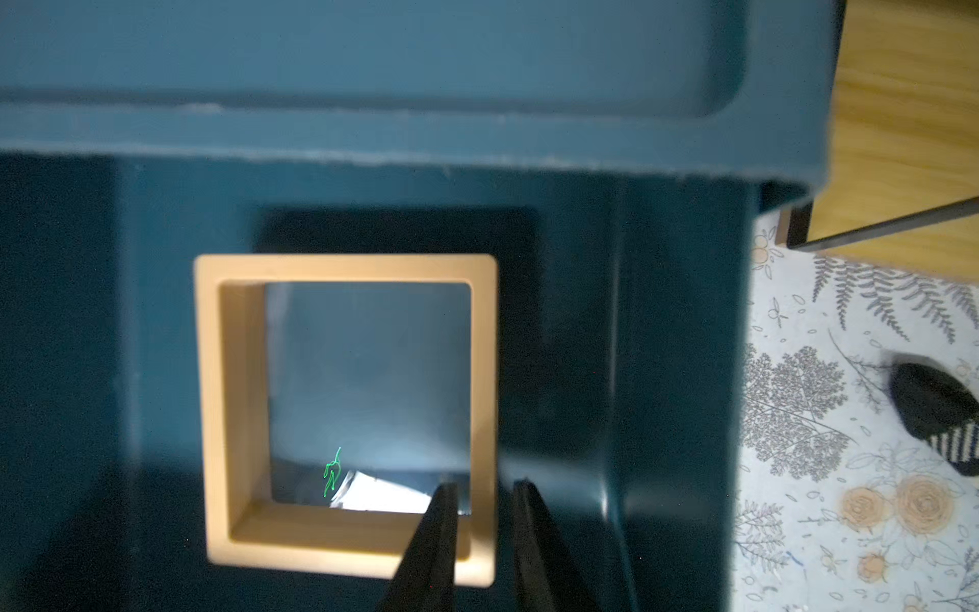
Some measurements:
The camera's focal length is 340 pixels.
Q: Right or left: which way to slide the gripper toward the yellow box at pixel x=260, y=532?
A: Left.
